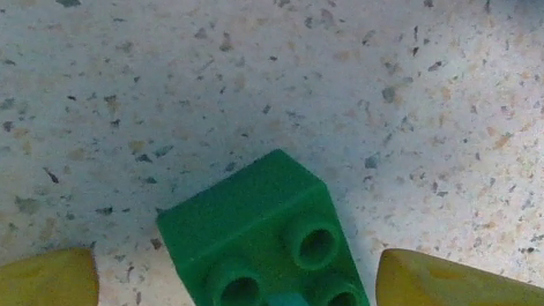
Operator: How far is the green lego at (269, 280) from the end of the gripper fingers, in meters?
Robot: 0.011 meters
